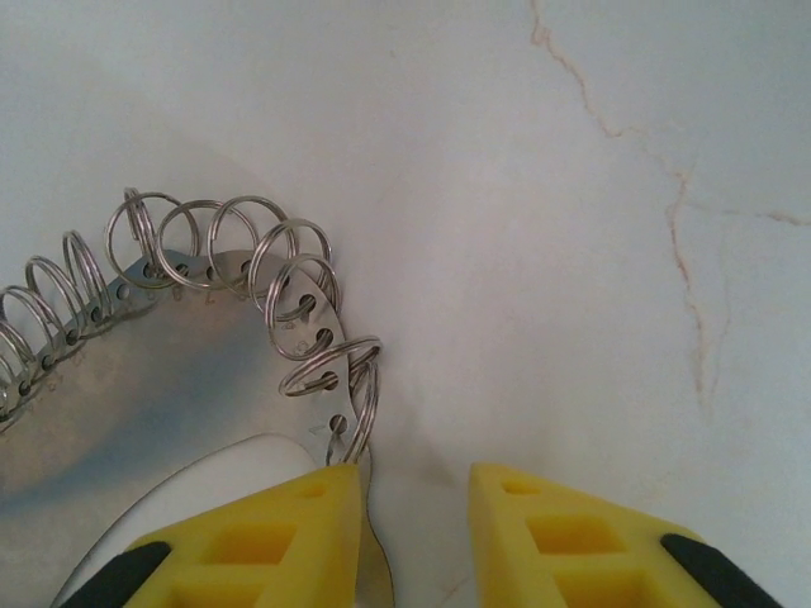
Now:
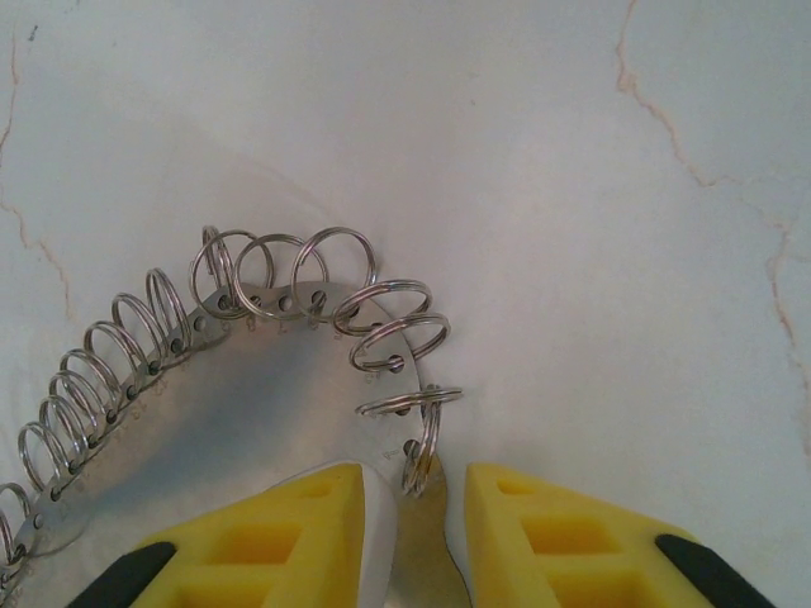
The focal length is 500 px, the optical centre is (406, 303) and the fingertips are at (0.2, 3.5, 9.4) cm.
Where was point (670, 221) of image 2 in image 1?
[581, 171]
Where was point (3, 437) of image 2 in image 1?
out of view
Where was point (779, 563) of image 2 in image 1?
[672, 492]
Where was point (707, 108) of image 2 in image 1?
[615, 60]
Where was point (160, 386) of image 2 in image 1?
[78, 357]
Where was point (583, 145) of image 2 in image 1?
[500, 98]
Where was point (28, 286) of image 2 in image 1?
out of view
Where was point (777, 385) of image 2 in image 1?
[674, 328]
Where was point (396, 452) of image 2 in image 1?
[322, 427]
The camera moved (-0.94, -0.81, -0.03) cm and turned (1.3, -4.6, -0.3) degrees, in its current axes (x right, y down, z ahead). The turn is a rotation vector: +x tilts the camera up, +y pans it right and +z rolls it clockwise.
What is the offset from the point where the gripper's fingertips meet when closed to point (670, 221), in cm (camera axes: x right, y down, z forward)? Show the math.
In image 1: (581, 171)
Lens distortion: small
With the camera's turn undone = (581, 171) rotated by (-1.3, 4.6, 0.3) degrees = (627, 180)
Parallax in x = 627 - 670 = -43 px
Pixels from centre = 627 - 406 = 221 px
Depth = (focal length · move right - pixels from centre · move ahead) / parallax = (500 · (-0.94) - 221 · (-0.03)) / (-43) = (-470 - (-6.63)) / (-43) = -463.37 / (-43) = 10.8 cm
Right of the camera = (x - centre x) · depth / focal length = (670 - 406) · 10.8 / 500 = 5.7 cm
Down from the camera = (y - centre y) · depth / focal length = (221 - 303) · 10.8 / 500 = -1.8 cm
Offset = (right, down, depth) - fingertips = (5.7, -1.8, 10.8) - (0.2, 3.5, 9.4) = (5.5, -5.3, 1.4) cm
Between the fingers? no
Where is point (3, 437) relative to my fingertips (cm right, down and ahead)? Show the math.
In image 1: out of view, so can't triangulate
Depth ≈ 15.6 cm
Right of the camera ≈ -12.8 cm
Down from the camera ≈ 4.3 cm
Offset = (right, down, depth) - fingertips = (-12.8, 4.3, 15.6) - (0.2, 3.5, 9.4) = (-13.0, 0.8, 6.2) cm
Between the fingers? no
